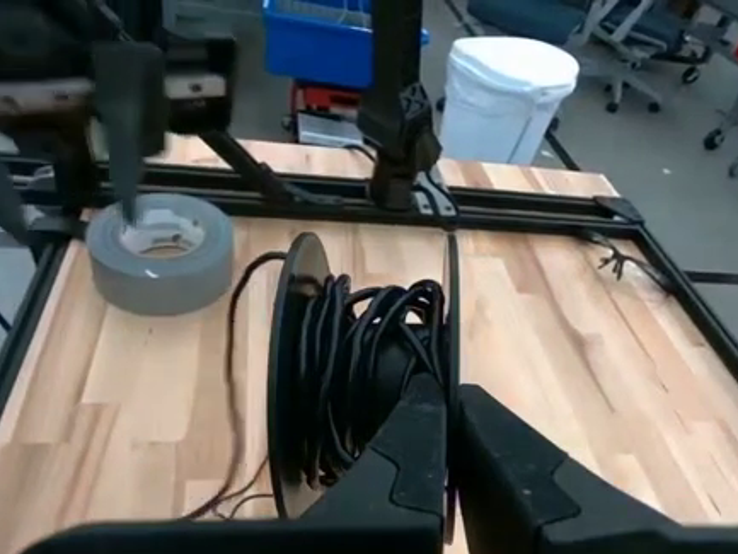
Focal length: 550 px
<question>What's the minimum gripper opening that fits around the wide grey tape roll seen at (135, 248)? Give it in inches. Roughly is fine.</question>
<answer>5 inches.</answer>
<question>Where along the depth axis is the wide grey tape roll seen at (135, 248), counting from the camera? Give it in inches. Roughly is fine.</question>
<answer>21 inches.</answer>
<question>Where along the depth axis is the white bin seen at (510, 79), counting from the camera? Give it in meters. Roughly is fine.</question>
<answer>1.68 meters.</answer>
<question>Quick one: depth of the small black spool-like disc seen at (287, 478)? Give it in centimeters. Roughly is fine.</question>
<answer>12 centimeters.</answer>
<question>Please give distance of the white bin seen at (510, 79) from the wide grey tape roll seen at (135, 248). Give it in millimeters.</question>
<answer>1445 millimeters.</answer>
